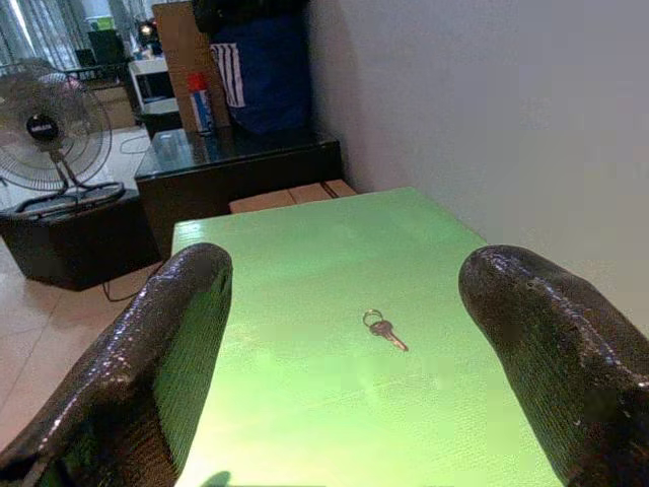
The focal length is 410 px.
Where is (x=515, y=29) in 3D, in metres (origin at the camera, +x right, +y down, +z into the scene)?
(0.212, -0.230, 0.446)

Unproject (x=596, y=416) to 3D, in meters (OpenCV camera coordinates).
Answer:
(0.042, 0.027, 0.062)

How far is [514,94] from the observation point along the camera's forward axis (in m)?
0.467

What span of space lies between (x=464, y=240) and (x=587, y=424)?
1.767 feet

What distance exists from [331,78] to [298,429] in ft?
2.985

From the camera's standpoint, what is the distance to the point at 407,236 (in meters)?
0.602

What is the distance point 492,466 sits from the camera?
0.983 feet

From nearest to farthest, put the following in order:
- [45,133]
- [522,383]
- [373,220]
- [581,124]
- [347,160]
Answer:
[522,383]
[581,124]
[373,220]
[347,160]
[45,133]

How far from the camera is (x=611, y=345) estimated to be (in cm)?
6.2

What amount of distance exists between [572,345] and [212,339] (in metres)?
0.067

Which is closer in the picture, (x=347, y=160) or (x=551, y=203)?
(x=551, y=203)

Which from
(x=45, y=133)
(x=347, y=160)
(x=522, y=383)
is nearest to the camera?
(x=522, y=383)

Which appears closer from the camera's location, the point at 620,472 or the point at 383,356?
the point at 620,472

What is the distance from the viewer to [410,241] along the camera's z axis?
59.0 centimetres

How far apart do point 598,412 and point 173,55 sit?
4.462ft

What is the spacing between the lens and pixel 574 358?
0.065 m

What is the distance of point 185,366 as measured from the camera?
0.070m

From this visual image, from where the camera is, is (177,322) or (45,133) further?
(45,133)

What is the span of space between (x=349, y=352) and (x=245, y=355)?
4.16 inches

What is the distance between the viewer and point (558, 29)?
396 millimetres

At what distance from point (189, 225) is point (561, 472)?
0.687 metres

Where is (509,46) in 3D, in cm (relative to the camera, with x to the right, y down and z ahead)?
(21.1, -21.8, 45.9)

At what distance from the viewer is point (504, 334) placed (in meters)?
0.086
